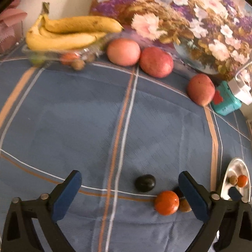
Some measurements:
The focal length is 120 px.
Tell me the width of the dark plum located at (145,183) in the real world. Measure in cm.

2.7

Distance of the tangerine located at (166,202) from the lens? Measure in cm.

12.7

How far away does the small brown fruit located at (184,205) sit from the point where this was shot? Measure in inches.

5.6

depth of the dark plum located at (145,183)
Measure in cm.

13.5

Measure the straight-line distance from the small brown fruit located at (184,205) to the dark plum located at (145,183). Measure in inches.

3.2

